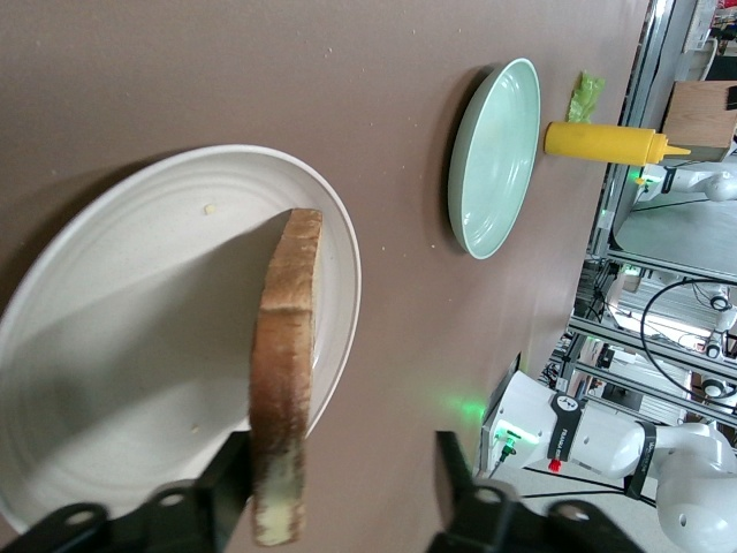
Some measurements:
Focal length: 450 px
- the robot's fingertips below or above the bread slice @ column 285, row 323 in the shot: below
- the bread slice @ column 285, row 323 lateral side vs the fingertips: left
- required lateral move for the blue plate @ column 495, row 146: right
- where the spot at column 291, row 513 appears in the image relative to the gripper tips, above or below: below
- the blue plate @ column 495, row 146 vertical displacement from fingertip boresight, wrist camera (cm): up by 18.2
